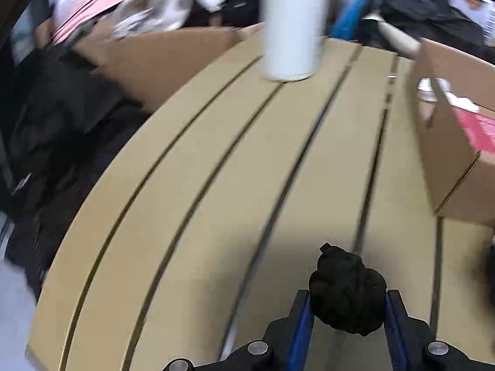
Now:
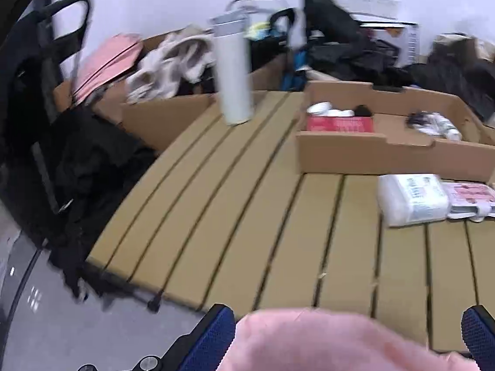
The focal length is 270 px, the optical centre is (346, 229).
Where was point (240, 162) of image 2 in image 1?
[310, 166]
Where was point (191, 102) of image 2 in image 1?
[205, 37]
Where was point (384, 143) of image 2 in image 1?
out of view
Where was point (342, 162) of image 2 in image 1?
out of view
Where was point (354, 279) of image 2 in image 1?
out of view
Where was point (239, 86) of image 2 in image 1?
[308, 16]
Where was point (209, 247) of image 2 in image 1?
out of view
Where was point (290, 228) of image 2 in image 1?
hidden
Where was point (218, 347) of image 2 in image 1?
on the gripper
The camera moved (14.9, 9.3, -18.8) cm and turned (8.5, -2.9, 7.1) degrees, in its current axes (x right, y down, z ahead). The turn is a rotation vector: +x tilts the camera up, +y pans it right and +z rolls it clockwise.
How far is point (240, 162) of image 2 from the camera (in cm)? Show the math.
Match in image 1: (310, 166)
Lens distortion: too large to triangulate
Estimated depth ≈ 39.9 cm
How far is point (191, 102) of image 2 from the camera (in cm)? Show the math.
Match in image 1: (205, 37)
Lens distortion: too large to triangulate
Estimated depth ≈ 55.7 cm
